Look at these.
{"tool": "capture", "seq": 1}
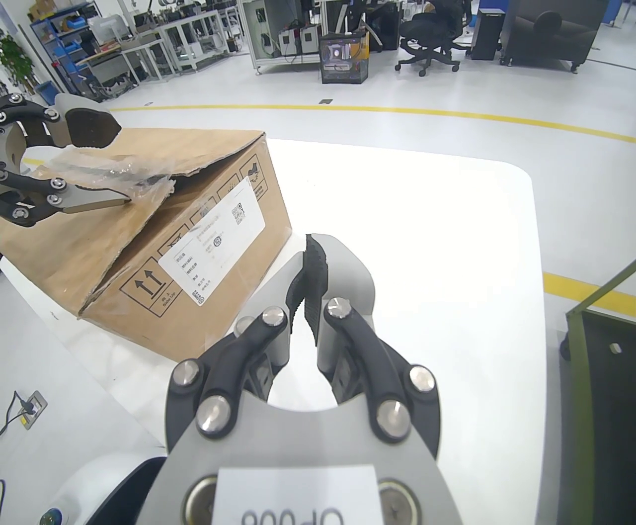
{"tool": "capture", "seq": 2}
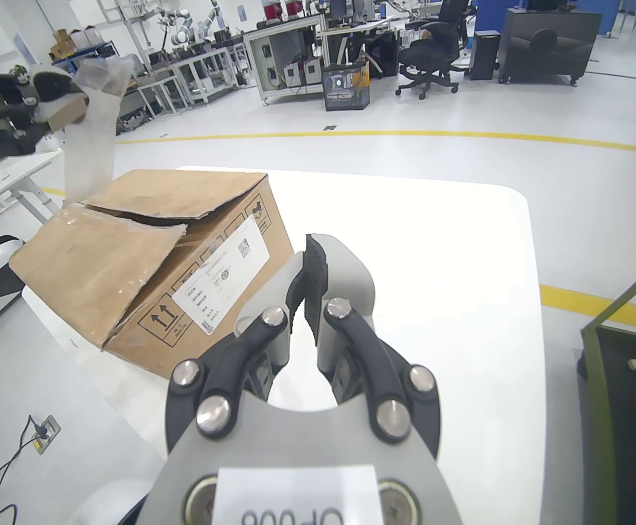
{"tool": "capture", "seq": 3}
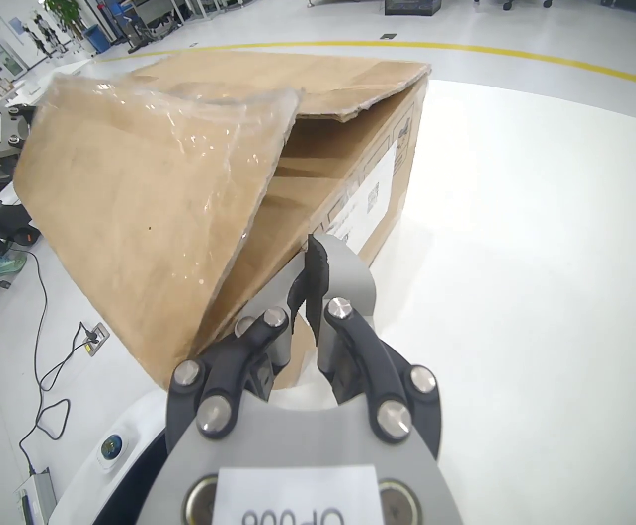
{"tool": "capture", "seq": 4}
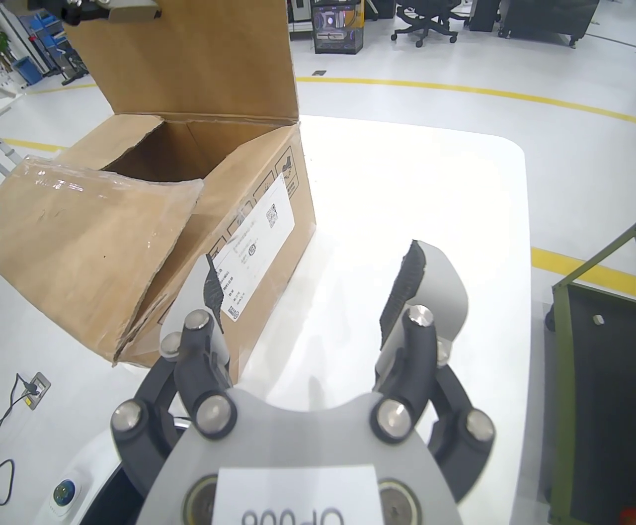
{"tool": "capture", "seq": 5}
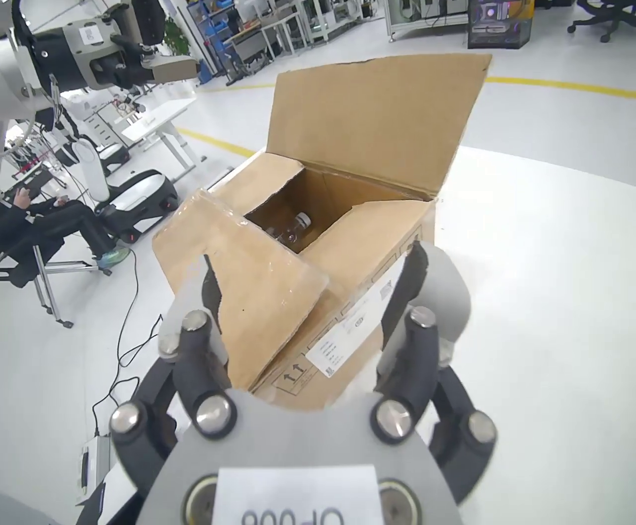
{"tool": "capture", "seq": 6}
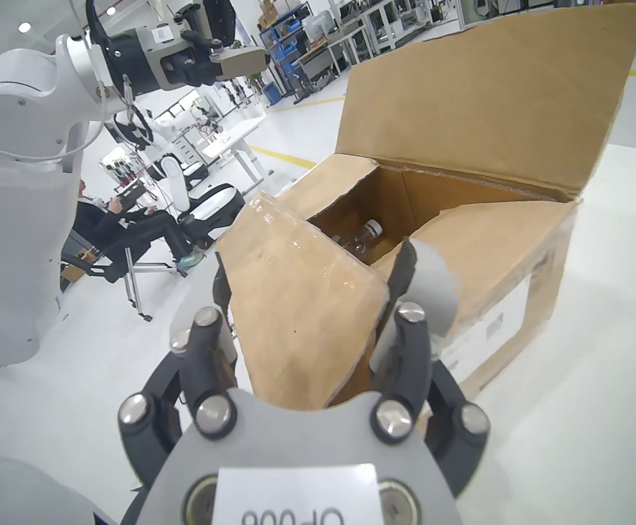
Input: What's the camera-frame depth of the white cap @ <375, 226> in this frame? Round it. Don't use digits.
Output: thirty-seven centimetres
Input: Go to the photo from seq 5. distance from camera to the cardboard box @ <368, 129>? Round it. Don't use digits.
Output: twenty-five centimetres
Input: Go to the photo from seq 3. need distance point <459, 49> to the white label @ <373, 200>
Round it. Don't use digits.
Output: two hundred twenty-three centimetres
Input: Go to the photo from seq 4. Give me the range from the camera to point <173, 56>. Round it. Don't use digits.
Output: twenty-three centimetres
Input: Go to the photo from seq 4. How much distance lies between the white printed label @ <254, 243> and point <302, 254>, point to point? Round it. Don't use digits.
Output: twelve centimetres
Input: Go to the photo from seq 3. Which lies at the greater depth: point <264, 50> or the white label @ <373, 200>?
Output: point <264, 50>
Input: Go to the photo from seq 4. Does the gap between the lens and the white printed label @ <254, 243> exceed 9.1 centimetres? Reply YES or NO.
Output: YES
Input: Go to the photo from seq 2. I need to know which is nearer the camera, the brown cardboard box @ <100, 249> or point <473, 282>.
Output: the brown cardboard box @ <100, 249>
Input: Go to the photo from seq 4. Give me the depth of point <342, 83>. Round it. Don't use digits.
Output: one hundred ninety-six centimetres
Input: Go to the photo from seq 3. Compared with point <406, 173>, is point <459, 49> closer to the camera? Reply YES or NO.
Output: NO
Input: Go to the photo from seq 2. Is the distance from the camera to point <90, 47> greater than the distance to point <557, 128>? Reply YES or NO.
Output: YES
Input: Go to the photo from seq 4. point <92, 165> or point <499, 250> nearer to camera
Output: point <92, 165>
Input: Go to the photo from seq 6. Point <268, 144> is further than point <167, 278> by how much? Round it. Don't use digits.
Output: one hundred thirty-three centimetres
